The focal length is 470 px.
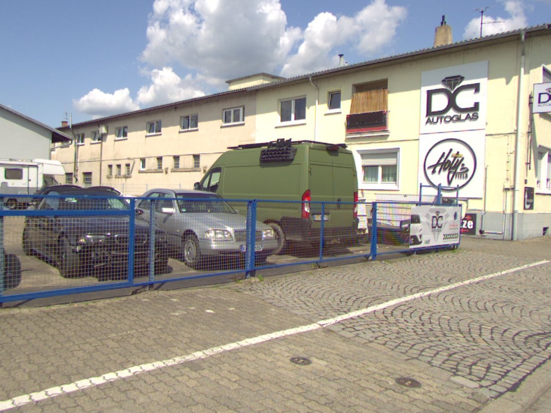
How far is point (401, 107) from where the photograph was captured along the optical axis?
21221mm

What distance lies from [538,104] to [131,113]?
25.9 m

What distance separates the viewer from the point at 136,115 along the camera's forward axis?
35.0 metres

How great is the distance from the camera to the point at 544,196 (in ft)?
65.0

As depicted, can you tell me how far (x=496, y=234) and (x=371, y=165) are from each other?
6.07m

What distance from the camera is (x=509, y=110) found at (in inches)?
732

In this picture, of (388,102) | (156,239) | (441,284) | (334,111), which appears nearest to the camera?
(156,239)

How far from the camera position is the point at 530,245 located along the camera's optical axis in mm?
16460

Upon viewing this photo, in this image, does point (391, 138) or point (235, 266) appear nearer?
point (235, 266)

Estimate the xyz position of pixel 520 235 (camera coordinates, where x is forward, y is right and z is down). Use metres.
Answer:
(18.33, 8.60, 1.00)

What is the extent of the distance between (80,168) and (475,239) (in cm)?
3442

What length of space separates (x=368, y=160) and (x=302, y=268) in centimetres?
1427

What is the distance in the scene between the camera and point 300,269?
885cm

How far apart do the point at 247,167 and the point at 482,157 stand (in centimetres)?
1133

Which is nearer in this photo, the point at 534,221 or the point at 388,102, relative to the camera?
the point at 534,221

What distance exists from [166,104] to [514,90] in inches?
817

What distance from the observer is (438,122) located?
66.2ft

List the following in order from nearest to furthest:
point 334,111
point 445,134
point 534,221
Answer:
point 534,221, point 445,134, point 334,111

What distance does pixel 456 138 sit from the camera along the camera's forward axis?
64.8 ft

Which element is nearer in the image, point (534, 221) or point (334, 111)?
point (534, 221)

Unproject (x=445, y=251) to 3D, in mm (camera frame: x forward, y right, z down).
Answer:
(13036, 4337, 1137)

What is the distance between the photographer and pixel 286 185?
1068 centimetres

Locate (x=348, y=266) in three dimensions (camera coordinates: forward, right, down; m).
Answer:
(9.70, 1.42, 1.14)
